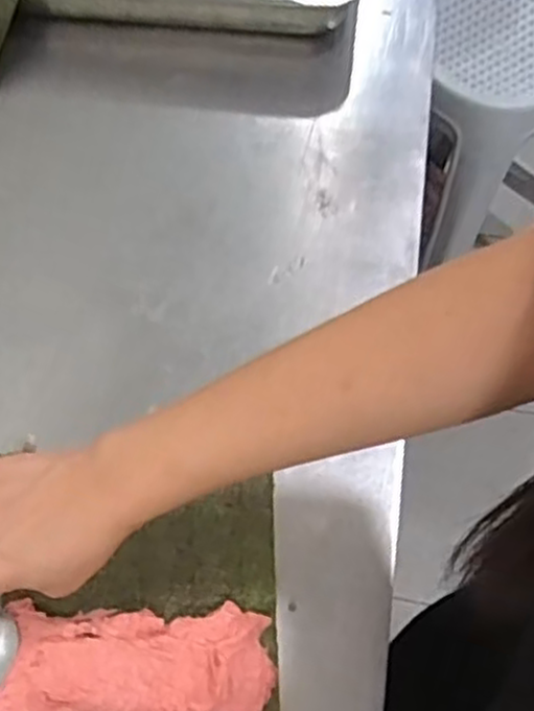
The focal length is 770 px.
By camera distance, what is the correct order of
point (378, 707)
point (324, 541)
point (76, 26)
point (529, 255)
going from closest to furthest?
point (529, 255)
point (378, 707)
point (324, 541)
point (76, 26)

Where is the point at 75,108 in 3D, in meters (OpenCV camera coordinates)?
(-0.172, -0.214, 0.702)

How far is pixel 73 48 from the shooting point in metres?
0.77

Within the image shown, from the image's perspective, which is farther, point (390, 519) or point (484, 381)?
point (390, 519)

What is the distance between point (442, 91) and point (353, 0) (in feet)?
1.82

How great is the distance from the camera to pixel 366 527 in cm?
51.8

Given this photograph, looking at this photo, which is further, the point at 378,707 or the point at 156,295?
the point at 156,295

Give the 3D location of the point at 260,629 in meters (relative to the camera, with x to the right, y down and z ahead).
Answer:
(-0.004, 0.168, 0.458)

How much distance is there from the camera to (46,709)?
0.42m

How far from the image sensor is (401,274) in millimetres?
639

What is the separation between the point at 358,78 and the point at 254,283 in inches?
9.49

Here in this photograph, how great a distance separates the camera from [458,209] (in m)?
1.43

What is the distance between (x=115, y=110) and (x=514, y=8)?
87.4 cm

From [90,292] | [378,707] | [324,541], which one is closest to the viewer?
[378,707]

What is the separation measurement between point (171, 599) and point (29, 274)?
285 mm

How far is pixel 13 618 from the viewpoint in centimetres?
44.1

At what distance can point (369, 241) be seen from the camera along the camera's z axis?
64.8cm

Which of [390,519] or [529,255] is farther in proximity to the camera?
[390,519]

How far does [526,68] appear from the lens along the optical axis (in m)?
1.29

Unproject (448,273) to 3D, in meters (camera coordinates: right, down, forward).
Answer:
(0.073, -0.032, 0.350)

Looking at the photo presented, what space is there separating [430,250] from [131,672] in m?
1.16

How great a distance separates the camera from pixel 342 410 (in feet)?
1.15

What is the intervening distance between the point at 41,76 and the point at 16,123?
0.230 feet
